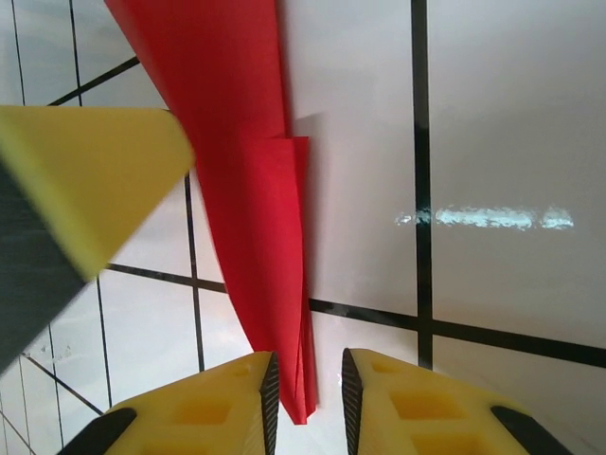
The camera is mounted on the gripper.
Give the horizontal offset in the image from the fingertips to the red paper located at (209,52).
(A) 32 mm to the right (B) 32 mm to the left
(B)
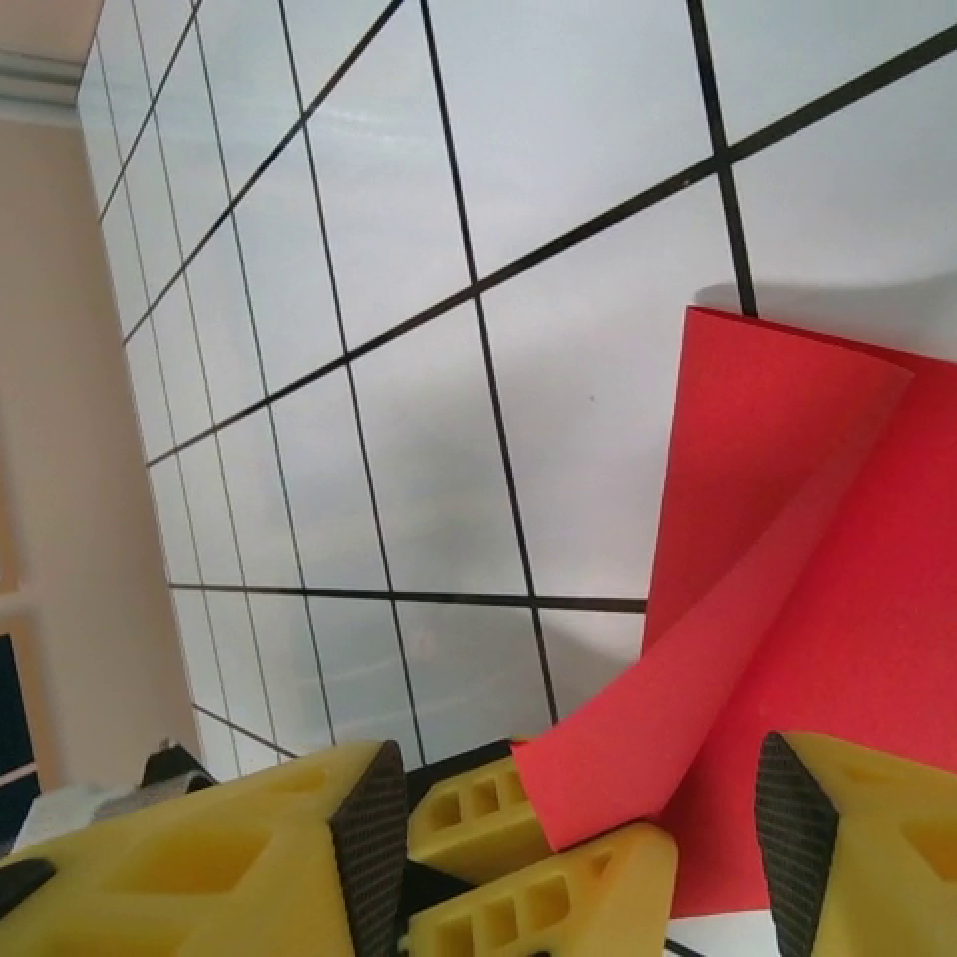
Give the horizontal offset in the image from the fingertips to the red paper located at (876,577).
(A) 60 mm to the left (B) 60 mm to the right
(B)
